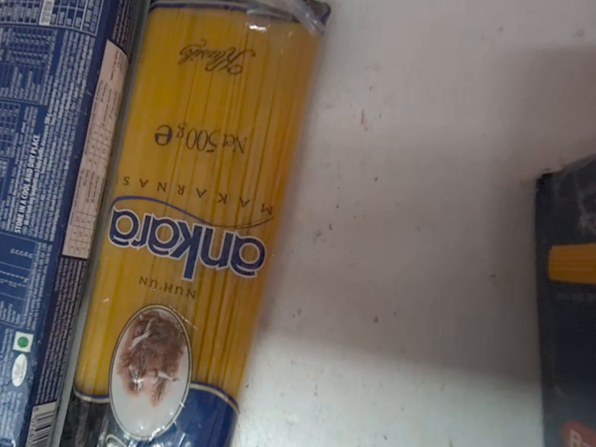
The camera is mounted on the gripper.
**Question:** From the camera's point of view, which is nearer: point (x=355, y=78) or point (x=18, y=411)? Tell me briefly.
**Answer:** Of point (x=355, y=78) and point (x=18, y=411), nearest the camera position is point (x=18, y=411).

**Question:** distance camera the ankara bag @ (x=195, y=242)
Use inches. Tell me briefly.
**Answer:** The camera sees the ankara bag @ (x=195, y=242) at a depth of 6.9 inches.

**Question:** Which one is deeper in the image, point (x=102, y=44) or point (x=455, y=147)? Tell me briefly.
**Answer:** Between point (x=455, y=147) and point (x=102, y=44), the more distant from the lens is point (x=455, y=147).

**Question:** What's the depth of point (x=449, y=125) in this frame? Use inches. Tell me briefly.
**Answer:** From the lens, point (x=449, y=125) is about 8.3 inches away.

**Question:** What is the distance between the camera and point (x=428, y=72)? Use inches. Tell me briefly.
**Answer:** The estimated depth of point (x=428, y=72) from the camera is 8.4 inches.

